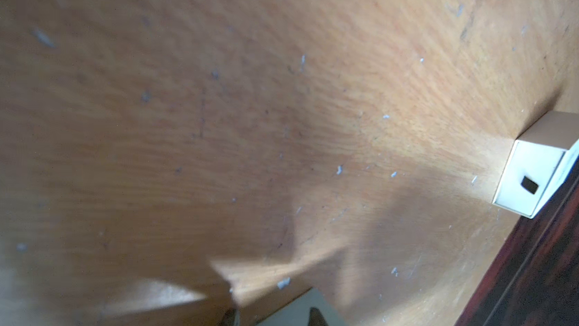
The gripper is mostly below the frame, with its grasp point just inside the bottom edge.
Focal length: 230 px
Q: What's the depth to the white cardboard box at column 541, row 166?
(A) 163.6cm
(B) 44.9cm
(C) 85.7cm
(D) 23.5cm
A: D
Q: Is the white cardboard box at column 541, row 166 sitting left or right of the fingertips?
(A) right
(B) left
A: A
